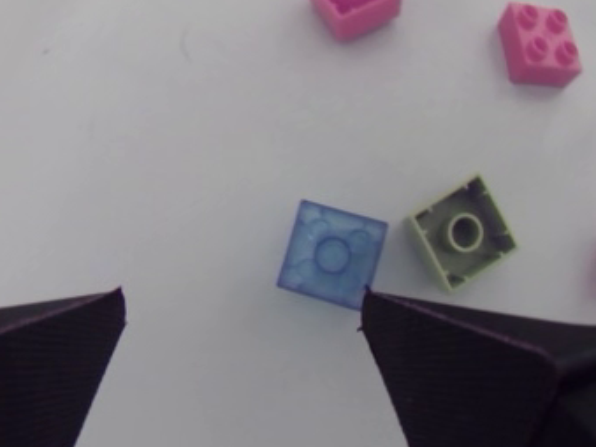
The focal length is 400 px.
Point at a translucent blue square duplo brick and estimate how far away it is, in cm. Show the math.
Position in the image: (334, 250)
Endpoints: (320, 297), (345, 211)
Size in the image = √((345 − 320)² + (297 − 211)²) = 90 px
Actual size ≈ 3.0 cm
Distance = focal length × actual size ÷ size in the image = 400 × 3.0 ÷ 90 = 13.3 cm
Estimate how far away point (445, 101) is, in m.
0.149
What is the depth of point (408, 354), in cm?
7.9
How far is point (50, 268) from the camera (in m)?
0.186
